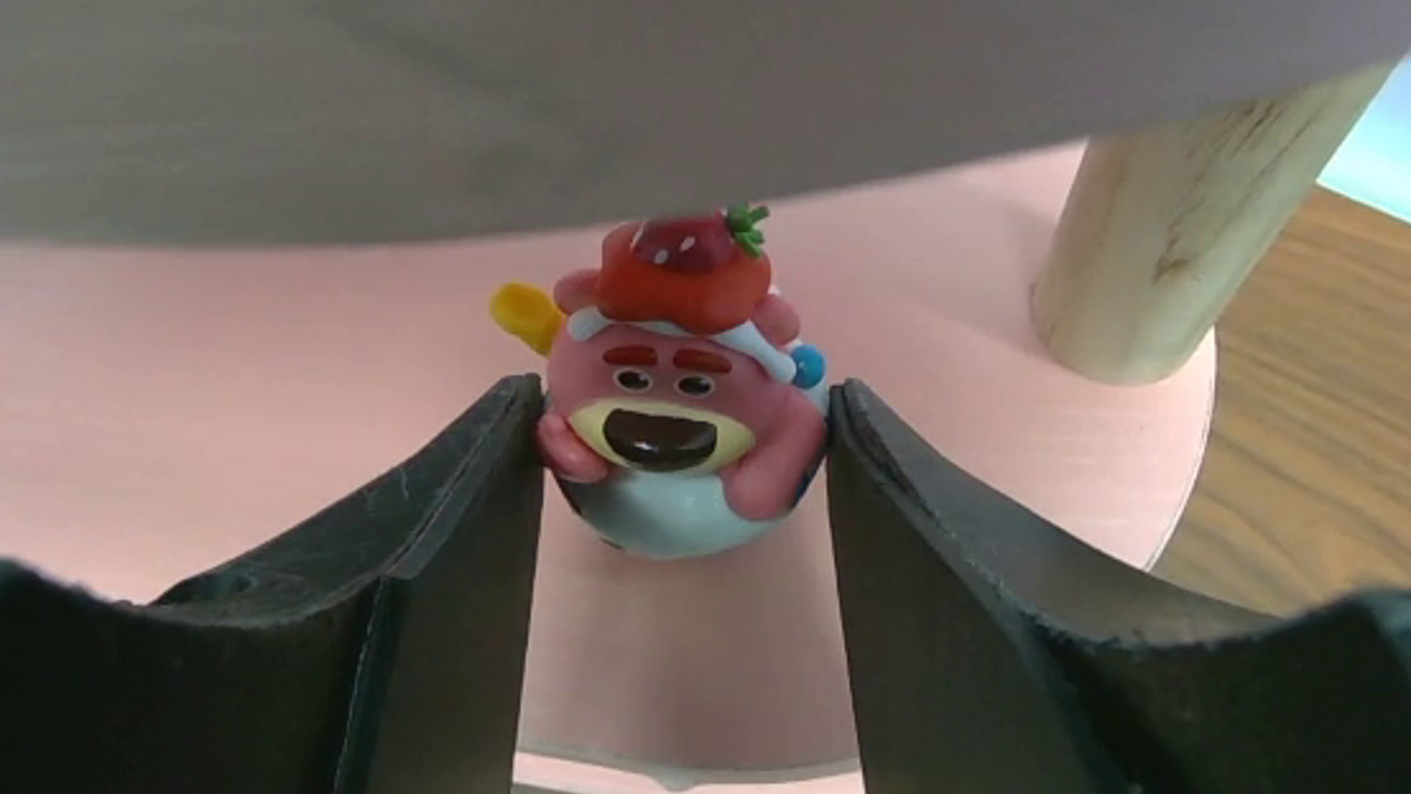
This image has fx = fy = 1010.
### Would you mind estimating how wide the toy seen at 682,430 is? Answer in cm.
Something like 3.4 centimeters.

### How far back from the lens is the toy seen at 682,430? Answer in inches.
It's 4.6 inches away.

